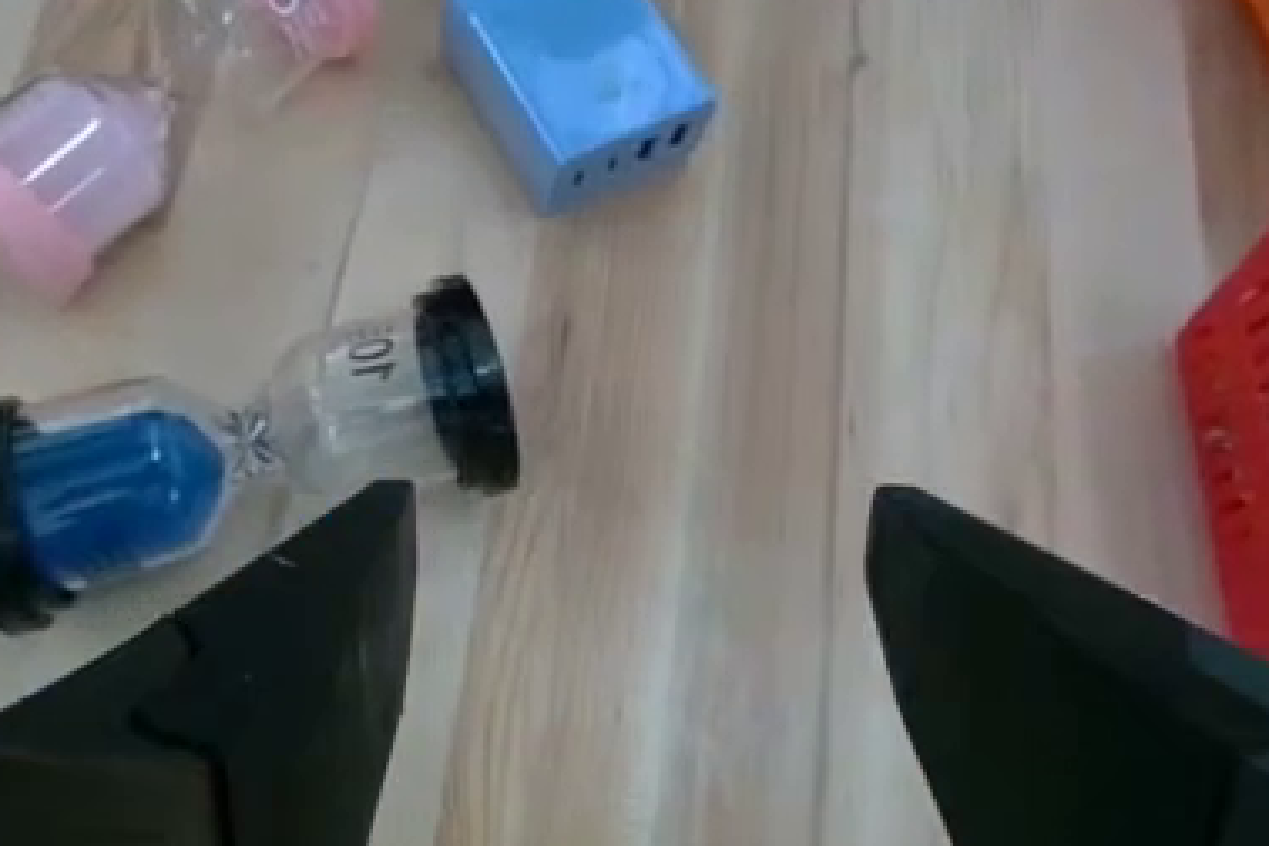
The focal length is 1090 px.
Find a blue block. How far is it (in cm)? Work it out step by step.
Location: (565, 55)
Endpoints: (488, 123), (659, 17)
Span in pixels = √((659 - 488)² + (123 - 17)²) = 201 px
True span ≈ 4.8 cm
Depth = focal length · true span / span in pixels = 1090 · 4.8 / 201 = 26.0 cm
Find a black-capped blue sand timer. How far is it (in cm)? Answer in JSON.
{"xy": [88, 478], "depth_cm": 19.7}
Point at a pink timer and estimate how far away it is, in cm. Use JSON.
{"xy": [52, 169], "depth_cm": 22.0}
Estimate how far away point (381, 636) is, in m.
0.090
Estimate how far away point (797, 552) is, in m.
0.244
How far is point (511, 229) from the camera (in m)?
0.266
